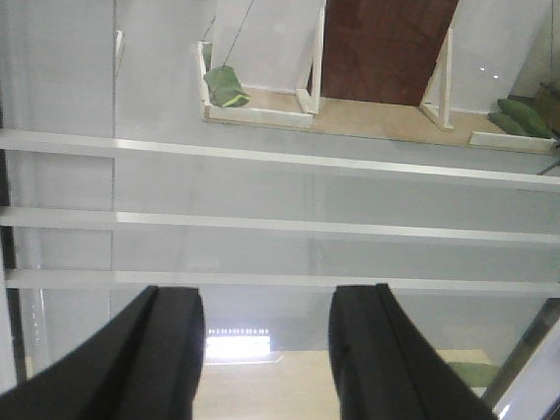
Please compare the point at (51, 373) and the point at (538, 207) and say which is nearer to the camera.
the point at (51, 373)
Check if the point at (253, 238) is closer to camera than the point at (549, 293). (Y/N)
Y
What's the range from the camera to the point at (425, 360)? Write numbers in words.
four inches
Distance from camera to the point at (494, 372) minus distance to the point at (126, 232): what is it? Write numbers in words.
nine inches
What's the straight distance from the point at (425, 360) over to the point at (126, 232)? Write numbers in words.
thirteen inches
